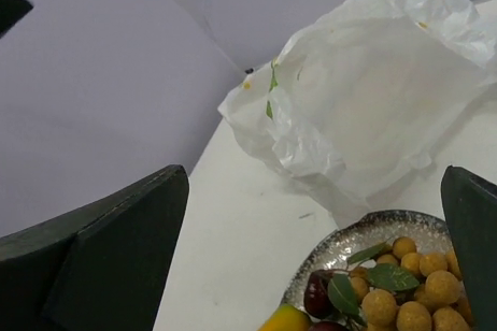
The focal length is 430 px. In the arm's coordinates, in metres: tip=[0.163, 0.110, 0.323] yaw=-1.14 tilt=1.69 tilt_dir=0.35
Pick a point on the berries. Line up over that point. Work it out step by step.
Berries: pixel (413, 311)
Where the gripper would land: below the picture
Gap right in the picture ~ -0.064 m
Gap up in the picture ~ 0.053 m
Picture right, in the arm's axes = (cos(yaw), sin(yaw)) = (cos(-1.14), sin(-1.14)) = (0.418, -0.909)
Picture up, in the arm's axes = (-sin(yaw), cos(yaw)) = (0.909, 0.418)
Move = gap right * picture right + gap up * picture up = -0.064 * (0.418, -0.909) + 0.053 * (0.909, 0.418) = (0.021, 0.080) m
Goal = tip + move = (0.163, 0.110) + (0.021, 0.080) = (0.184, 0.190) m
Length of the move = sqrt(0.021**2 + 0.080**2) = 0.083 m
Lined up before the move (within 0.02 m)? 0.083 >= 0.02, so no
